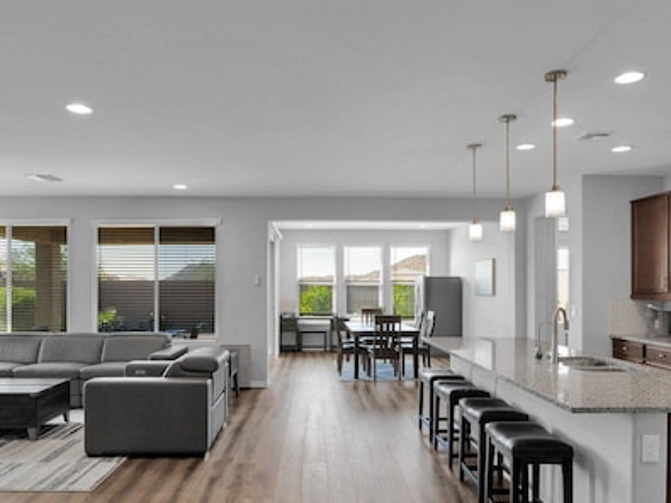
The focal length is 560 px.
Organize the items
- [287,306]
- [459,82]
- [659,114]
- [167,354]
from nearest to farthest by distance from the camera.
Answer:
[459,82] < [659,114] < [167,354] < [287,306]

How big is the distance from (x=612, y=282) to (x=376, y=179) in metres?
2.87

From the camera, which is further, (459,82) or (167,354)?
(167,354)

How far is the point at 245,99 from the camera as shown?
12.4 ft

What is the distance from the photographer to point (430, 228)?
477 inches

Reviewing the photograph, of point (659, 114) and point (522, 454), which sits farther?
point (659, 114)

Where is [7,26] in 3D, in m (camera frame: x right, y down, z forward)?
(-1.57, -1.07, 2.75)

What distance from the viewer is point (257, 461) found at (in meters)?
4.34

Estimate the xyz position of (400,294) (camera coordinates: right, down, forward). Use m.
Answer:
(1.39, 0.96, 12.13)

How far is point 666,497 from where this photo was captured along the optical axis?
100 inches

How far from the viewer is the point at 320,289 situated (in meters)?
12.1

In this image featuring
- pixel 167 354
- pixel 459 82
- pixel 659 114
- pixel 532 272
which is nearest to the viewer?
pixel 459 82

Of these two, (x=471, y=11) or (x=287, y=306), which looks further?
(x=287, y=306)

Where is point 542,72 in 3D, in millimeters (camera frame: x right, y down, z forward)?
(1180, -1013, 3314)

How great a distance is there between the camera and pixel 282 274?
1203 centimetres

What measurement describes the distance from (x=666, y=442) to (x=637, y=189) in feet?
14.7

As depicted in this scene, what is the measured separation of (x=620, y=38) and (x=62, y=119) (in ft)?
12.1

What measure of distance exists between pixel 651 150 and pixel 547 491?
11.0 feet

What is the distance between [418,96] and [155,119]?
1951mm

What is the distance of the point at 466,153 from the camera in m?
5.27

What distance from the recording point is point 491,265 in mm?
8950

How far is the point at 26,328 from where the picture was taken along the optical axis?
769 cm

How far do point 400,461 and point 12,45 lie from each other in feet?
12.3
